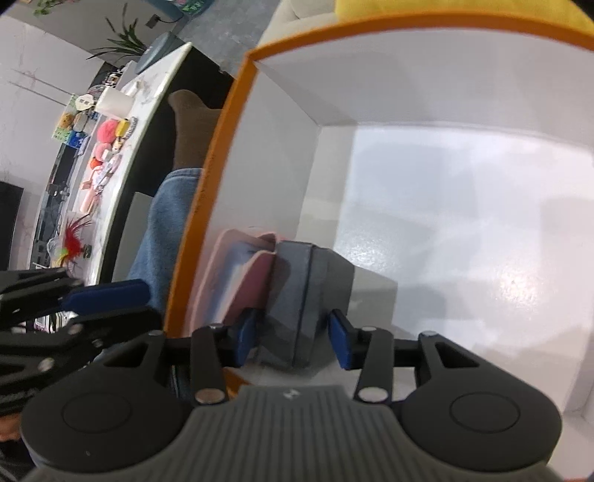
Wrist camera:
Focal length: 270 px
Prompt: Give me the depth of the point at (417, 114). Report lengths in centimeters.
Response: 19.3 cm.

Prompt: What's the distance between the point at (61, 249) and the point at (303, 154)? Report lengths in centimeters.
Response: 69.4 cm.

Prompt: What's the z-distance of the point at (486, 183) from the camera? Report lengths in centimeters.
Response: 16.9 cm.

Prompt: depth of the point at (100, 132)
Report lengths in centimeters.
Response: 66.6 cm.

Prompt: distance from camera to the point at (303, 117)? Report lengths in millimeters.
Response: 233 mm.

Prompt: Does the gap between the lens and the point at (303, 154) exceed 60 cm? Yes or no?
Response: No.

